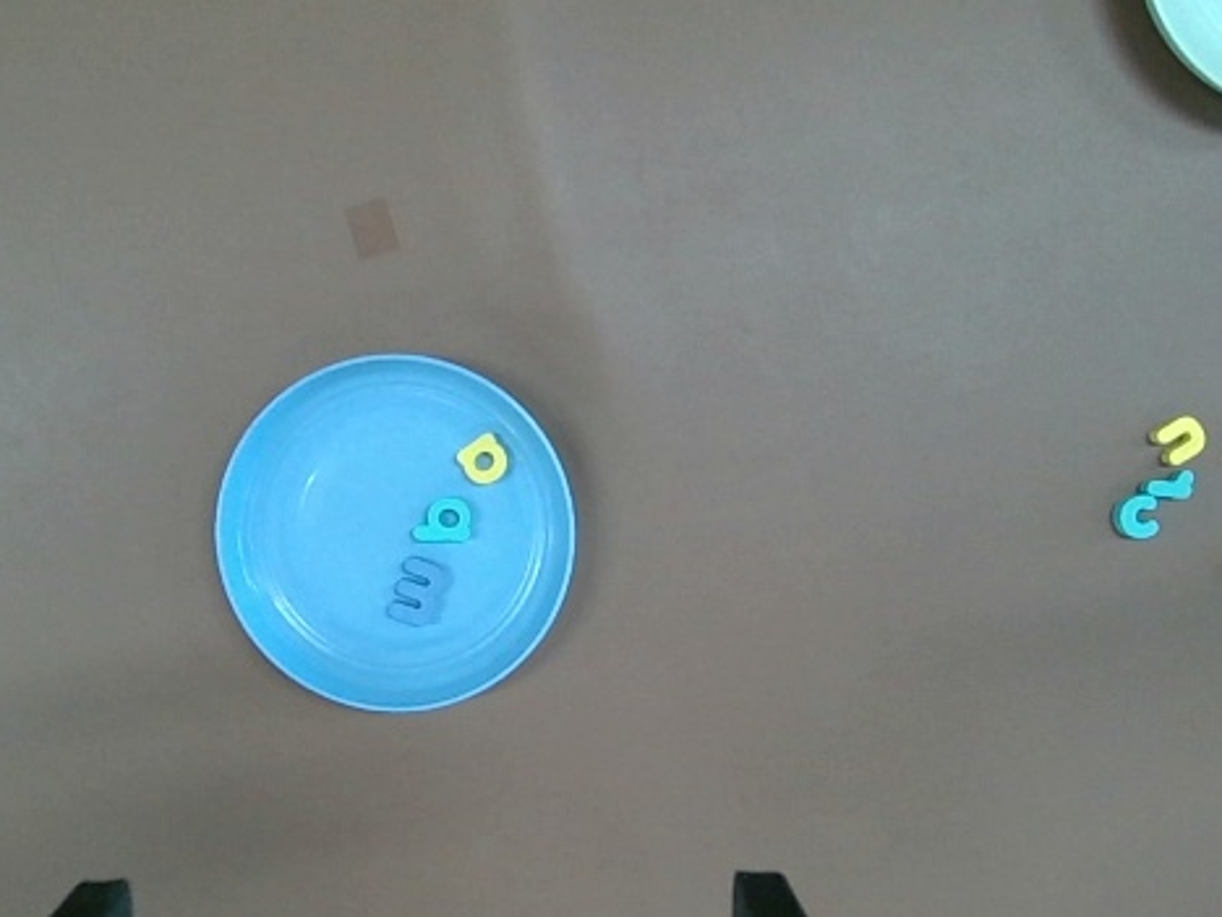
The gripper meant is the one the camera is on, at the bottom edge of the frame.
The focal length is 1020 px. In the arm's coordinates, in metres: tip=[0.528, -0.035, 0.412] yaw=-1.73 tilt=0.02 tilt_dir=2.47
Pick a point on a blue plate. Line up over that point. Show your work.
Blue plate: pixel (398, 581)
Spot straight below the gripper: (492, 545)
Offset right in the picture ≈ -0.054 m
Offset up in the picture ≈ -0.020 m
Picture right, in the arm's axes = (cos(yaw), sin(yaw)) = (cos(-1.73), sin(-1.73)) = (-0.159, -0.987)
Picture up, in the arm's axes = (-sin(yaw), cos(yaw)) = (0.987, -0.159)
Move = offset right * picture right + offset up * picture up = -0.054 * (-0.159, -0.987) + (-0.020) * (0.987, -0.159) = (-0.011, 0.056) m
Target = tip + move = (0.528, -0.035) + (-0.011, 0.056) = (0.517, 0.021) m
Length of the move = sqrt((-0.011)^2 + 0.056^2) = 0.057 m
Already lined up (within 0.02 m)? 0.057 >= 0.02, so no
